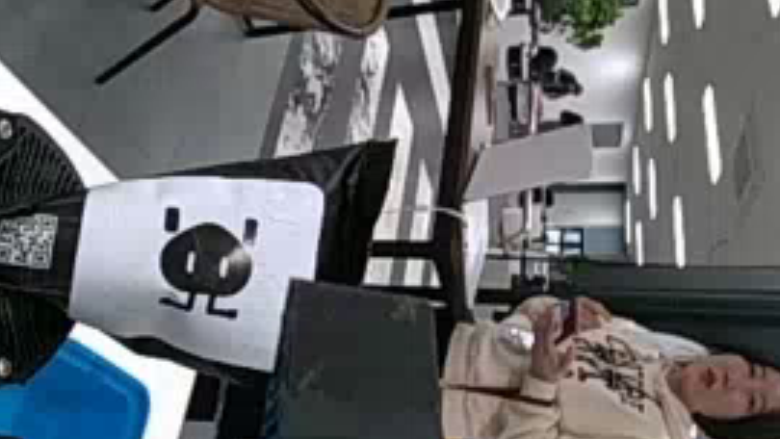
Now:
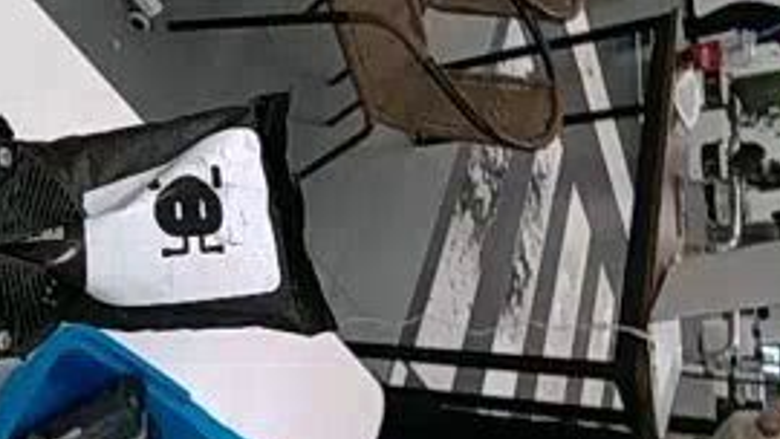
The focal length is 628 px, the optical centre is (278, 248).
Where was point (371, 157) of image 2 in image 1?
[199, 44]
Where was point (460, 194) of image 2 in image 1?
[293, 89]
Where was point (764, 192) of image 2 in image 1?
[554, 97]
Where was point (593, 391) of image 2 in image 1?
[414, 270]
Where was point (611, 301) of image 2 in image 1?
[430, 186]
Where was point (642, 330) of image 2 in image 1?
[457, 210]
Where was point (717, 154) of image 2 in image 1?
[520, 57]
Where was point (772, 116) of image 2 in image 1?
[564, 24]
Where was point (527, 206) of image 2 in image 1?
[356, 103]
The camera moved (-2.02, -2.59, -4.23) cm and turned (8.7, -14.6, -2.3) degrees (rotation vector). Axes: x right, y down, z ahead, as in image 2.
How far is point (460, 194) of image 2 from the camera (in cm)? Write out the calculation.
Match in image 1: (293, 89)
Lens distortion: small
Corrected for the turn = (293, 89) rotated by (-8.7, 14.6, 2.3) degrees = (460, 188)
Parallax in y = 188 − 194 = -6 px, too small to triangulate
Estimated depth ≈ 287.9 cm
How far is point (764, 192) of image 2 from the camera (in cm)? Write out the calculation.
Match in image 1: (554, 97)
Lens distortion: small
Corrected for the turn = (554, 97) rotated by (-8.7, 14.6, 2.3) degrees = (769, 195)
Parallax in x = 769 − 764 = 5 px, too small to triangulate
Estimated depth ≈ 795.7 cm
